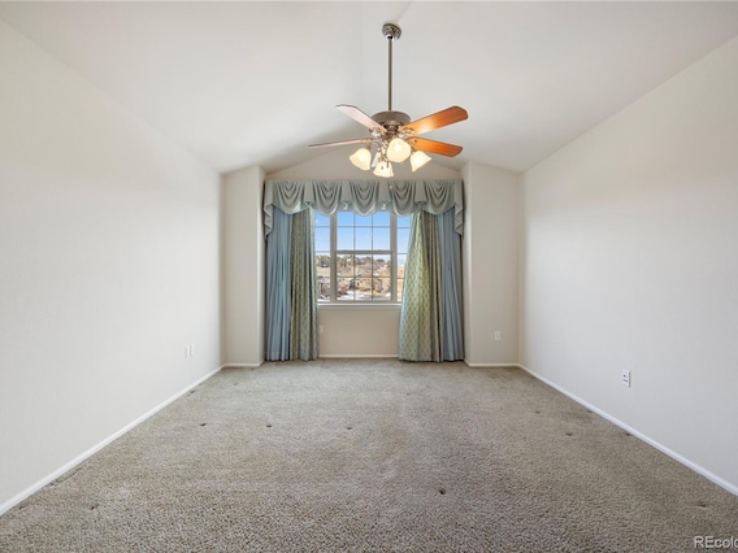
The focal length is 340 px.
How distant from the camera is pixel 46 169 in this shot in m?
1.76

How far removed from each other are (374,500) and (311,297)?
282 cm

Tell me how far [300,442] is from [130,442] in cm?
113

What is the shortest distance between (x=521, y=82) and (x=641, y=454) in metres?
2.58

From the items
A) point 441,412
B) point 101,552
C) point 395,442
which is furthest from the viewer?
point 441,412

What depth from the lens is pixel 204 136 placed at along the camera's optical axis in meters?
3.02

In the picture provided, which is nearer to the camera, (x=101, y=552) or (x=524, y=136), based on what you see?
(x=101, y=552)

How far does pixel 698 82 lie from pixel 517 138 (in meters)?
1.38

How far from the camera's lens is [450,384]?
340cm

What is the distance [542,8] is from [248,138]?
2543 mm

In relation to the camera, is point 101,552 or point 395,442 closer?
point 101,552

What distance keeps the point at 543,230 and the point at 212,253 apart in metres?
3.56

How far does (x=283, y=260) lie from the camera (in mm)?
4186

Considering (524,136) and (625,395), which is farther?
(524,136)

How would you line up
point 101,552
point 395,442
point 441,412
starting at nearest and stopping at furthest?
1. point 101,552
2. point 395,442
3. point 441,412

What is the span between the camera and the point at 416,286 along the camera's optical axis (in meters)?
4.24

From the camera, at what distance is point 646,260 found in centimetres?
228

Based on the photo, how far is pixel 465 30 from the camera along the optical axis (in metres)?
2.06

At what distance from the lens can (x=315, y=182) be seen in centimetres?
414

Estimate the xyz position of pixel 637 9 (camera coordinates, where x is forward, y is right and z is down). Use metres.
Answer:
(1.71, 1.34, -1.34)

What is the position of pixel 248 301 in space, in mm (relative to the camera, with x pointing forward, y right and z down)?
(3971, -1440, 304)

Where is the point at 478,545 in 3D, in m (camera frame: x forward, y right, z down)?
(1.38, 0.45, 1.10)

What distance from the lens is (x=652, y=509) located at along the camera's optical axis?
1598mm
